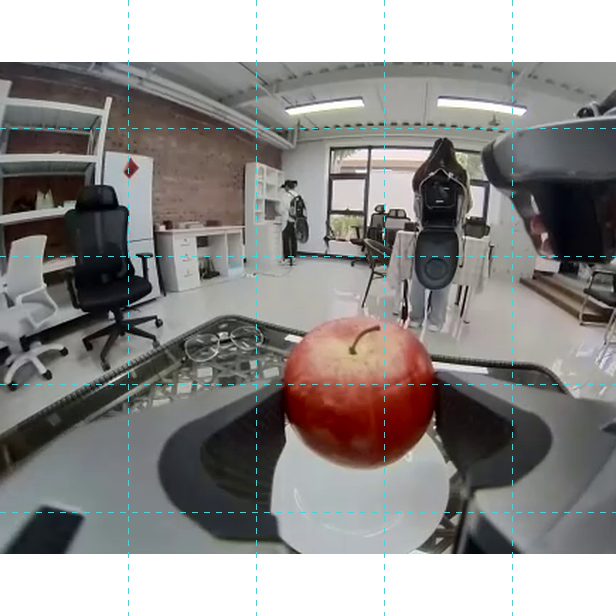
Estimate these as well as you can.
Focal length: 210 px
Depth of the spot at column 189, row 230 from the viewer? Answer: 2.19 m
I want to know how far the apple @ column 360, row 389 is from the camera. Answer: 0.07 m
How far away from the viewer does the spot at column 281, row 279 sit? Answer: 2.79 m
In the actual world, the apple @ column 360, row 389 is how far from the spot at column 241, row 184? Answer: 3.80 m
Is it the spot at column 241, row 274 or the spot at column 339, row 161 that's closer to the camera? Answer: The spot at column 241, row 274
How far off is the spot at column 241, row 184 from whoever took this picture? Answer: 3.09 m
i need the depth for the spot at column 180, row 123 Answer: 1.93 m
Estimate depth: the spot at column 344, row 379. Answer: 0.07 m
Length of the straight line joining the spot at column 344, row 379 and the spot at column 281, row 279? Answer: 2.77 m
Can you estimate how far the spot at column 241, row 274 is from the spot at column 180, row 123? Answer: 2.14 m
